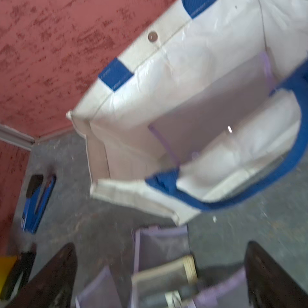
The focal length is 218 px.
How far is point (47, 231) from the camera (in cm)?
59.5
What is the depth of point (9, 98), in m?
0.623
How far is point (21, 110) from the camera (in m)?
0.679
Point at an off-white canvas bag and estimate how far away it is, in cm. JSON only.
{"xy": [219, 53], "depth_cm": 33.9}
